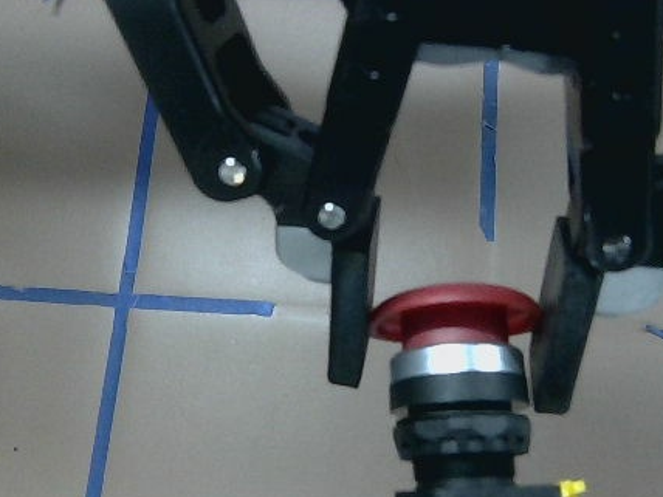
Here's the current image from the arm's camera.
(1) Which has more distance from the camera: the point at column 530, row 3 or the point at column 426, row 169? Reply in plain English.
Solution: Between the point at column 426, row 169 and the point at column 530, row 3, the more distant from the lens is the point at column 426, row 169.
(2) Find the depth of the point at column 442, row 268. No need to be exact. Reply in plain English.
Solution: The camera is separated from the point at column 442, row 268 by 0.47 m.
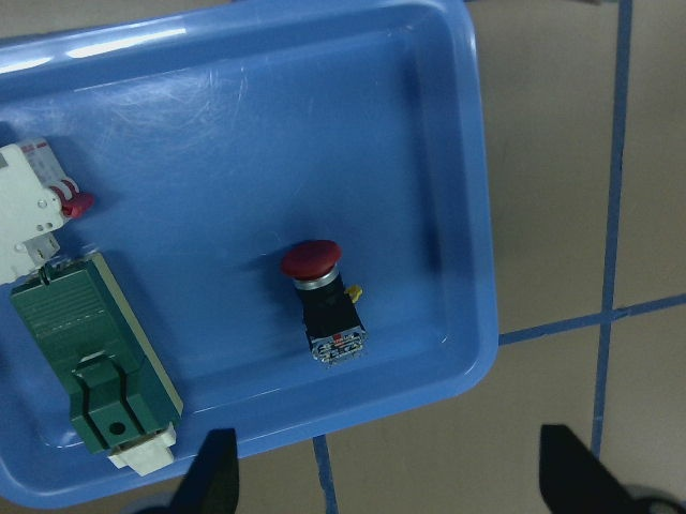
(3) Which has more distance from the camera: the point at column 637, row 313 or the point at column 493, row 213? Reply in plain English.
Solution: Between the point at column 493, row 213 and the point at column 637, row 313, the more distant from the lens is the point at column 637, row 313.
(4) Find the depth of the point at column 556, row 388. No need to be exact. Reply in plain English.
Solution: The camera is separated from the point at column 556, row 388 by 0.41 m.
